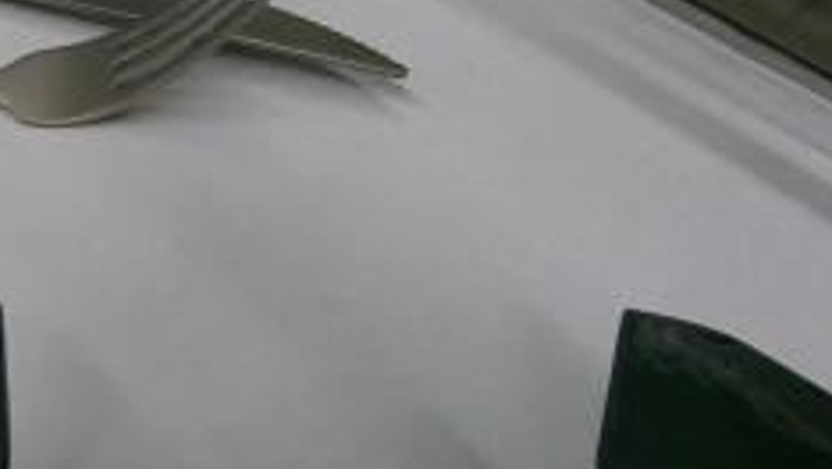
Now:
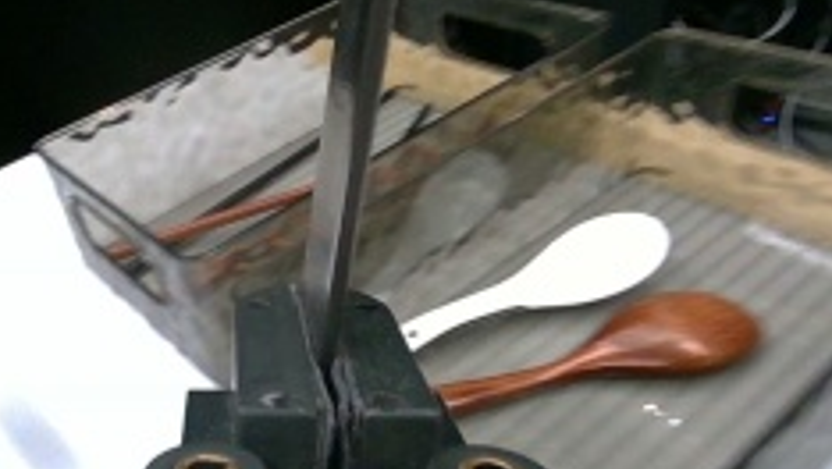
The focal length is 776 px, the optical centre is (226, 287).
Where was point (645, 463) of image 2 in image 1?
out of view
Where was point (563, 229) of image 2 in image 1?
out of view
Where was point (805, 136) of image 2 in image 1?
out of view
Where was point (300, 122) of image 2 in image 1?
out of view
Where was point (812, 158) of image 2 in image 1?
out of view
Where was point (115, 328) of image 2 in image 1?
out of view
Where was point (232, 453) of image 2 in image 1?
on the gripper
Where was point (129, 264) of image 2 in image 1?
out of view
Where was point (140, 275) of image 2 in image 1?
out of view
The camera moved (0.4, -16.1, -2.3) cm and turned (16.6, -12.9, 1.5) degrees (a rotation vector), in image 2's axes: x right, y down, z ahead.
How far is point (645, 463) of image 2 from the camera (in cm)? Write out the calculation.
In image 1: out of view, so can't triangulate
Estimated depth ≈ 27.2 cm
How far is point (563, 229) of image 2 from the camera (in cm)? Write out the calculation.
In image 1: out of view, so can't triangulate
Estimated depth ≈ 37.9 cm
